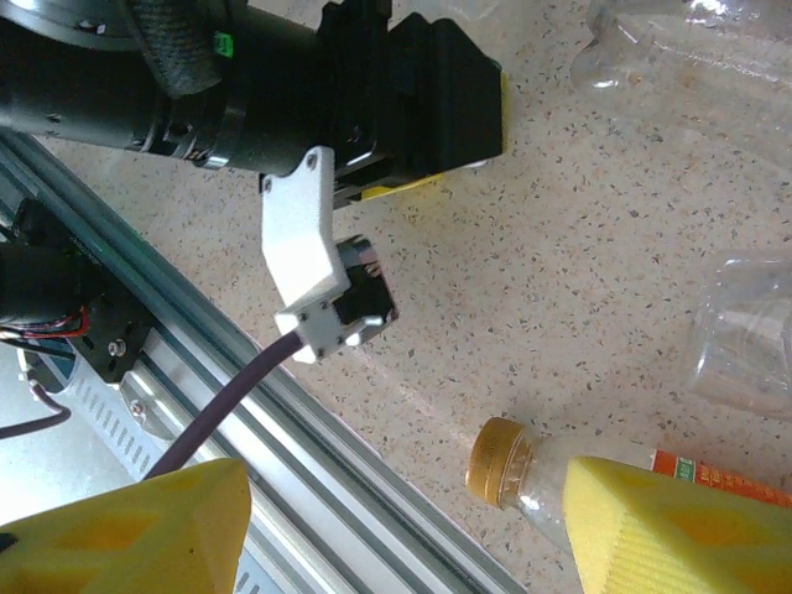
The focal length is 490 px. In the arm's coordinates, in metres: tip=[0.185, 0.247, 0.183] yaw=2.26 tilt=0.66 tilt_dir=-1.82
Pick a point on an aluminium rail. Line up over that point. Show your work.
Aluminium rail: pixel (308, 495)
Spot straight below the gripper: (543, 386)
Error right in the picture ≈ -0.147 m
Error up in the picture ≈ -0.077 m
Picture right, in the arm's axes = (cos(yaw), sin(yaw)) = (cos(2.26), sin(2.26)) = (-0.636, 0.772)
Picture up, in the arm's axes = (-sin(yaw), cos(yaw)) = (-0.772, -0.636)
Move = error right × picture right + error up × picture up = -0.147 × (-0.636, 0.772) + (-0.077) × (-0.772, -0.636) = (0.153, -0.065) m
Target = tip + move = (0.185, 0.247) + (0.153, -0.065) = (0.338, 0.182) m
Length of the move = √(0.153² + (-0.065)²) = 0.166 m
Already lined up (within 0.02 m)? 0.166 ≥ 0.02, so no
